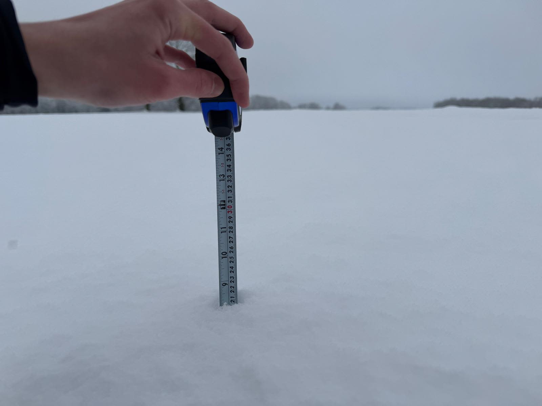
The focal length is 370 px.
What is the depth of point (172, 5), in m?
0.266
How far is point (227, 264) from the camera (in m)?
0.354
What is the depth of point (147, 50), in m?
0.266
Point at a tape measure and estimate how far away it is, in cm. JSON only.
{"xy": [224, 157], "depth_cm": 34.4}
